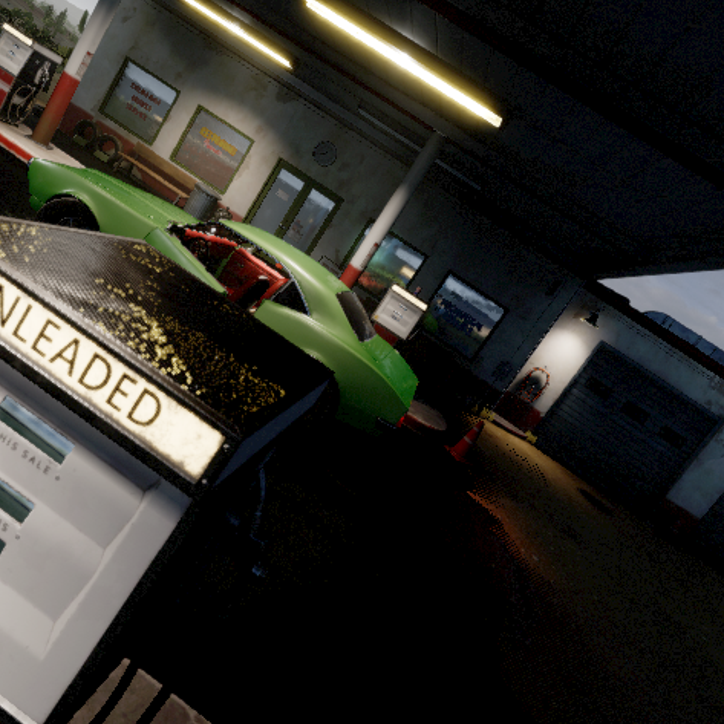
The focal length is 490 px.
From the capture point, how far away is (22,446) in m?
0.92

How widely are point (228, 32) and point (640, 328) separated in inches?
485

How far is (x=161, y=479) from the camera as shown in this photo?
2.91 ft

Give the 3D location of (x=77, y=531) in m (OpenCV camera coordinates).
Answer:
(-0.51, 0.30, 0.92)

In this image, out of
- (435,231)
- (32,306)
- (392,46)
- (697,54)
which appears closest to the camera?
(32,306)

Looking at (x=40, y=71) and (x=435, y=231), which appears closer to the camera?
(x=40, y=71)

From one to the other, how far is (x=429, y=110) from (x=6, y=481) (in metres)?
8.01

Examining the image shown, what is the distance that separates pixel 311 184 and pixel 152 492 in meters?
12.0

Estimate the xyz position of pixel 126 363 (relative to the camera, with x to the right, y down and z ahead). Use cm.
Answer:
(-37, 0, 79)

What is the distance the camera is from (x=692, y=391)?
11.8m

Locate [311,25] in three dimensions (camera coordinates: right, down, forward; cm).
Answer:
(-76, -519, 726)

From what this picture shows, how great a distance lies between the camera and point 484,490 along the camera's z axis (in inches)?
283

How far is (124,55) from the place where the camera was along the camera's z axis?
1225 cm

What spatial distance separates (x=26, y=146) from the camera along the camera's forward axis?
8350 mm

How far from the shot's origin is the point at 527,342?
37.8ft

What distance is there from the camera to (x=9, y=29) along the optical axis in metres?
8.35

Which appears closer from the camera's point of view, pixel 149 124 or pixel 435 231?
pixel 435 231

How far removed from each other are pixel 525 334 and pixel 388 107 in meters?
5.93

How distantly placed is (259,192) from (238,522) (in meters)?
12.1

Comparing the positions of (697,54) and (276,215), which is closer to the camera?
(697,54)

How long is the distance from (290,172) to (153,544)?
484 inches

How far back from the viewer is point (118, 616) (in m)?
0.89

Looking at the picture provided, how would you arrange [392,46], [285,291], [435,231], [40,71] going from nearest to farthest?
[285,291]
[392,46]
[40,71]
[435,231]
